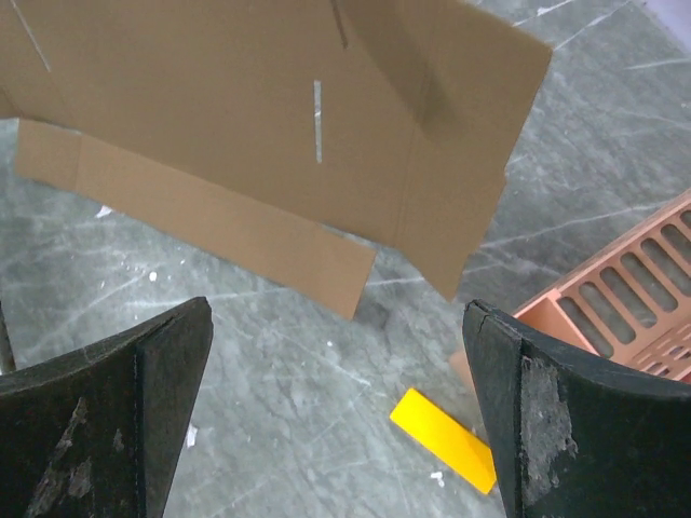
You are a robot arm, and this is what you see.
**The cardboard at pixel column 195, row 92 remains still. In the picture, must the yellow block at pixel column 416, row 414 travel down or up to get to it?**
up

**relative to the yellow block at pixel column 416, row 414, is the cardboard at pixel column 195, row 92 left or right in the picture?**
left

